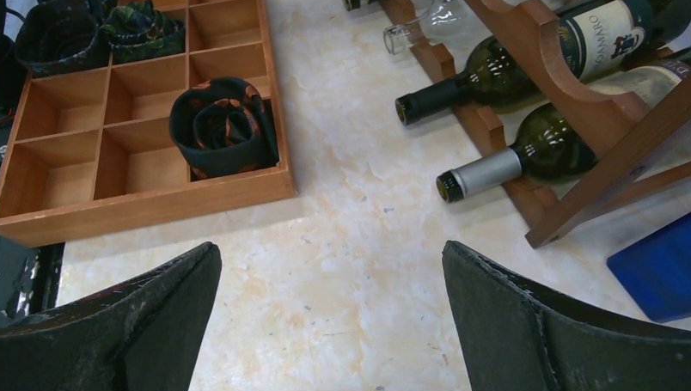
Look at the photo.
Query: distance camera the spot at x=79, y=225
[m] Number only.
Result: 0.330
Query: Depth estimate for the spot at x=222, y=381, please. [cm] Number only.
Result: 28.8
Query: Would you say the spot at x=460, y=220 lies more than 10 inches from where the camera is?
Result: yep
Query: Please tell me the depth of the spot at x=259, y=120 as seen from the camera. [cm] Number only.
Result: 32.7
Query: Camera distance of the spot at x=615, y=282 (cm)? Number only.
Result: 31.2
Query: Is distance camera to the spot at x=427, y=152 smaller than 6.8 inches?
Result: nope
